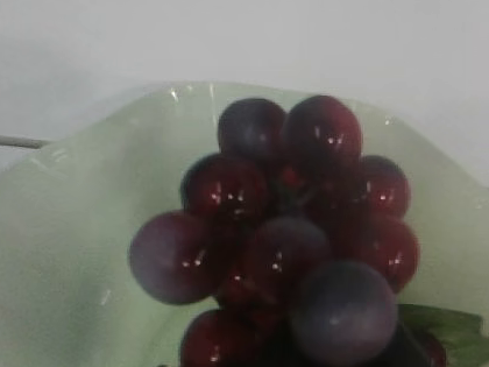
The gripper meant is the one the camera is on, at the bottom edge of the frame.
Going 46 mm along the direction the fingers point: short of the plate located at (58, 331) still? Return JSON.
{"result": true}
